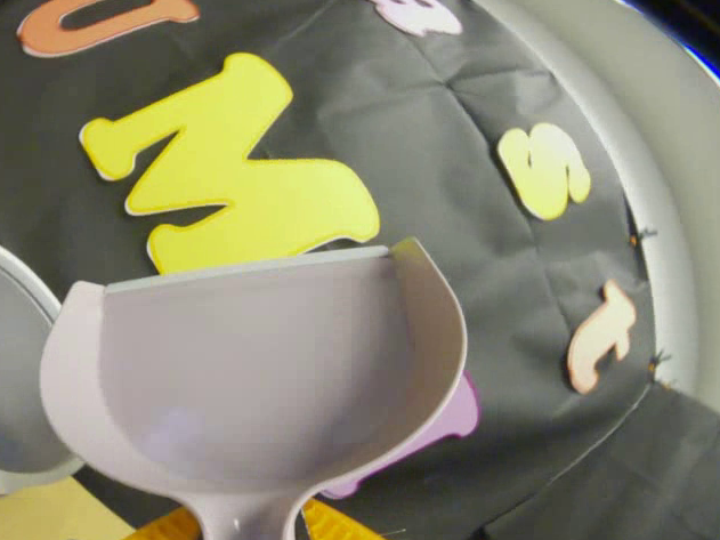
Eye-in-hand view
Prompt: Of pixel 512,341 and pixel 450,422, which has the smaller depth?
Response: pixel 450,422

Prompt: Which one is closer up, pixel 181,491 or pixel 523,196?
Response: pixel 181,491

Prompt: does pixel 558,242 exceed 100 cm in distance from the camera
Reply YES or NO.
Response: NO.

Prompt: Does pixel 88,373 lie beyond 30 cm of the camera? Reply YES or NO.
Response: NO.

Prompt: What's the depth to pixel 373,194 (centimeters)? Just the number.
Response: 47.1

Prompt: How far do you reckon pixel 373,194 is from pixel 181,491 (centimeters)? Just the number.
Response: 43.1

Prompt: Please estimate how far pixel 558,242 lies from pixel 523,196. Give it in centimeters. Just the number.
Response: 9.7

